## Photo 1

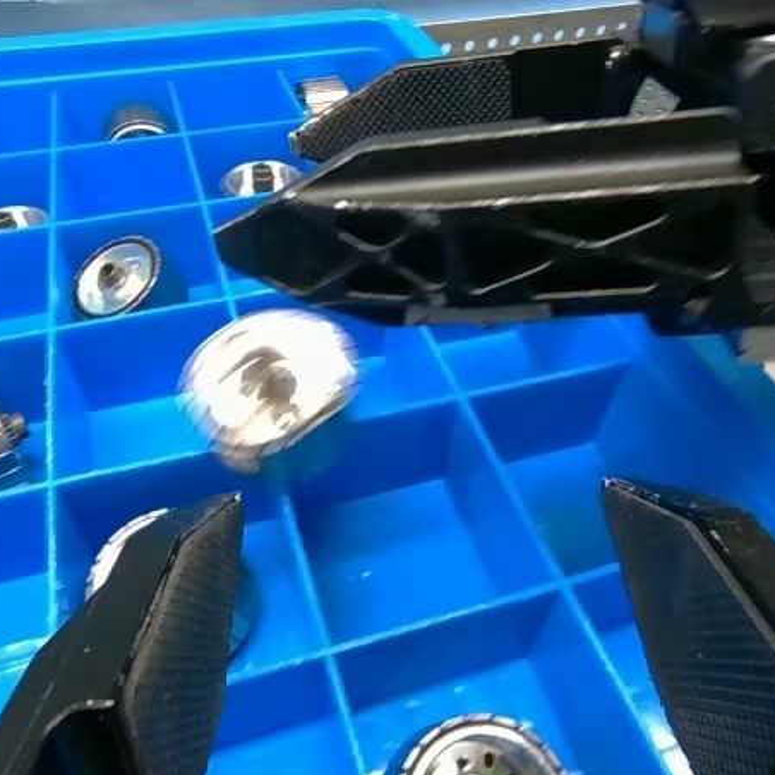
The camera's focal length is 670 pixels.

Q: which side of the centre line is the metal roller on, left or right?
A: left
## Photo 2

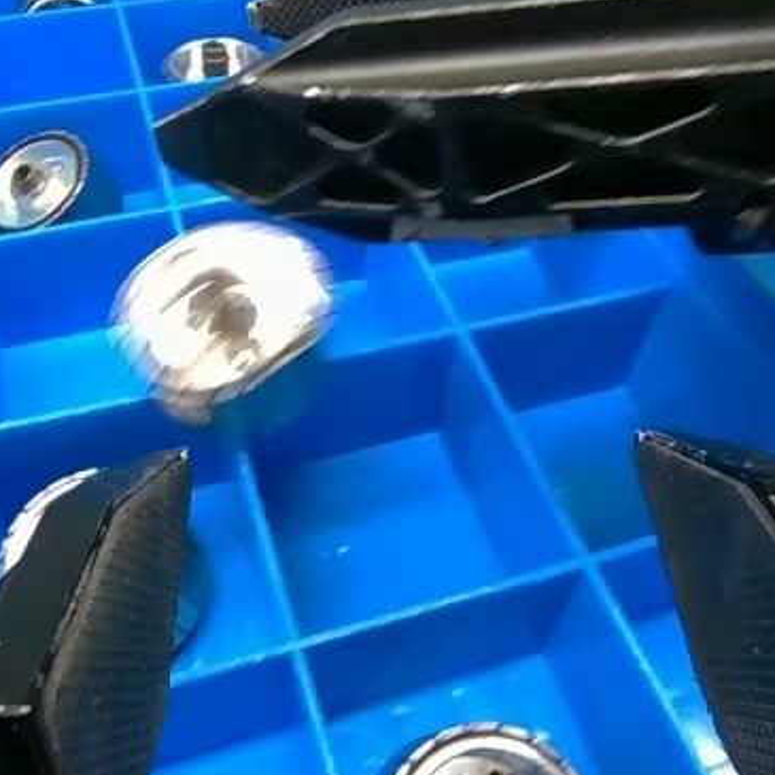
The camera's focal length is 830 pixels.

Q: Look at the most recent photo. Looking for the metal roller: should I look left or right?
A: left
